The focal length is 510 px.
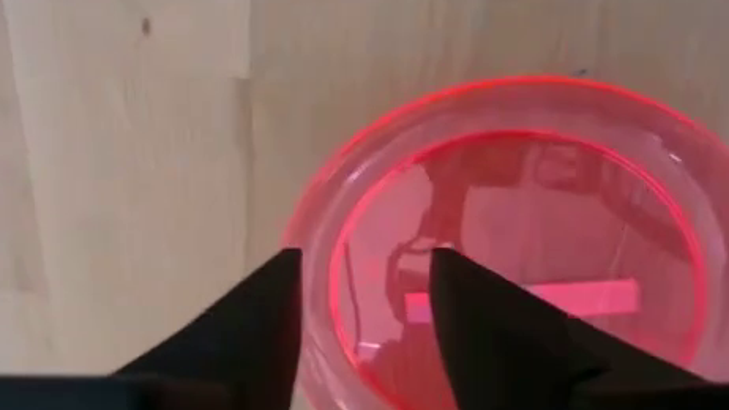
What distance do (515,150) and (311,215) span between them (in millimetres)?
72

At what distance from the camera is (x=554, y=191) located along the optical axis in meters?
0.171

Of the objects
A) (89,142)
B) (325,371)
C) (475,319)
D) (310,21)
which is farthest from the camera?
(325,371)

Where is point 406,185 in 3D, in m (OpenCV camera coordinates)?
(0.014, -0.007, 0.176)

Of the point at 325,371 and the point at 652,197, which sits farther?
the point at 325,371

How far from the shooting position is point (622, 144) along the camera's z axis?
16.4 centimetres

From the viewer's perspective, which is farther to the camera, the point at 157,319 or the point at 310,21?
the point at 157,319

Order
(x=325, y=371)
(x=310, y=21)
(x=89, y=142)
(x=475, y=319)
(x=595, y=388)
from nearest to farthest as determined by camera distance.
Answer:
1. (x=595, y=388)
2. (x=475, y=319)
3. (x=310, y=21)
4. (x=89, y=142)
5. (x=325, y=371)

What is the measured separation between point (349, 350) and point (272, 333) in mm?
136

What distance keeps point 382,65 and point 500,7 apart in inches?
1.53

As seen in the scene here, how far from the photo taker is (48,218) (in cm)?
19.7

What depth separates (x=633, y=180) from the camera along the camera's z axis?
167 mm

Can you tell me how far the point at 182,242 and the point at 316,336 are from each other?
0.210 feet

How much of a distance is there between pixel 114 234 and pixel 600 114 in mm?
180

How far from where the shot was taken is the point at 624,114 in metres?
0.161

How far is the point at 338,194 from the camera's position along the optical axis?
180 mm

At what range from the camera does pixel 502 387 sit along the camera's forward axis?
3.03 inches

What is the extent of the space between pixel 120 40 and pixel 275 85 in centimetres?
5.8

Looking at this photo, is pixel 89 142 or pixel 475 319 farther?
pixel 89 142

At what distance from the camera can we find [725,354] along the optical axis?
0.184m

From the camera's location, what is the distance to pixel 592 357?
2.55 inches

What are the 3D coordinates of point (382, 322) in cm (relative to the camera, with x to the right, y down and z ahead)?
(0.6, 4.4, 19.5)

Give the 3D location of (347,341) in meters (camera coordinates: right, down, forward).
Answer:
(-0.007, 0.053, 0.199)
